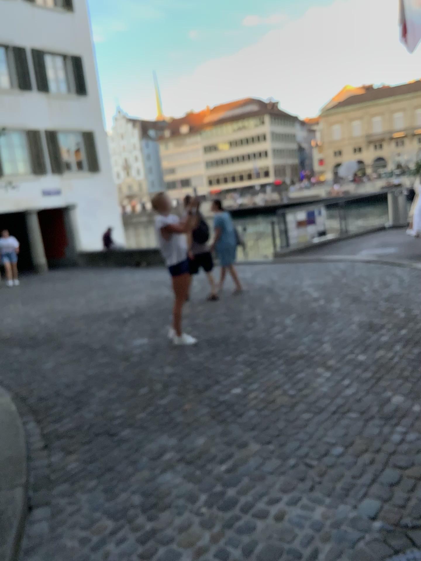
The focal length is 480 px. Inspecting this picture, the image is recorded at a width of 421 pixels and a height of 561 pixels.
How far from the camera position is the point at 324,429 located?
299 centimetres

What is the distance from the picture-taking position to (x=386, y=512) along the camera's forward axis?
7.03 feet

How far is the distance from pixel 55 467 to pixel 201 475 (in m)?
0.98

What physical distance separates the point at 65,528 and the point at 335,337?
3307 millimetres

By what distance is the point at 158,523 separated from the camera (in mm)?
2252

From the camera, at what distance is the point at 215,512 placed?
2.28 meters

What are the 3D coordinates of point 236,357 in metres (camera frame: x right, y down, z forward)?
(0.27, 0.82, 4.67)

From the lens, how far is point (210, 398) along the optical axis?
3705 mm

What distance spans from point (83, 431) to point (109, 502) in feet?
3.26

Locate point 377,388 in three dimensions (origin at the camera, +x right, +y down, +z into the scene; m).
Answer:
(1.25, 0.85, 3.56)

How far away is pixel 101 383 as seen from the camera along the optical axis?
4371 mm

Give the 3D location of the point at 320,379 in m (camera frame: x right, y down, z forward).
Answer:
(0.89, 0.85, 3.84)

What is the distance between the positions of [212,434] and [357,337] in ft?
7.51

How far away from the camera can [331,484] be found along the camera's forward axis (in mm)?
2398

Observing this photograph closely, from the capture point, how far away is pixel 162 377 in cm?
436

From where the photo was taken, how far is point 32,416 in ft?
12.5
